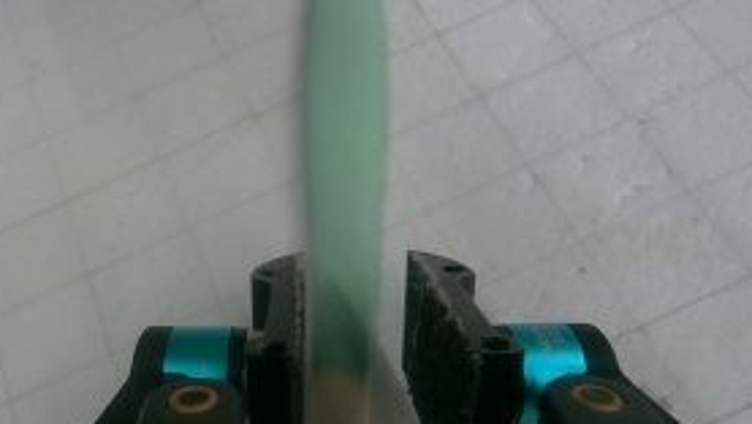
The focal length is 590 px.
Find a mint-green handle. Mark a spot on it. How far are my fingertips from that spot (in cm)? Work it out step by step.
Where the fingertips would meet: at (343, 316), depth ≈ 11.2 cm
Mint-green handle: at (346, 85), depth ≈ 13.7 cm
Ahead = object depth - fingertip depth = 13.7 - 11.2 = 2.5 cm
Right of the fingertips ≈ 0.3 cm
Down from the fingertips ≈ -5.2 cm
Total distance = √(ahead² + right² + down²) = √(2.5² + 0.3² + (-5.2)²) = 5.8 cm
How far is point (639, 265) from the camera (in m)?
0.114
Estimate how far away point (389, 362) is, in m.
0.100
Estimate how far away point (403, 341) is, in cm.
9.8
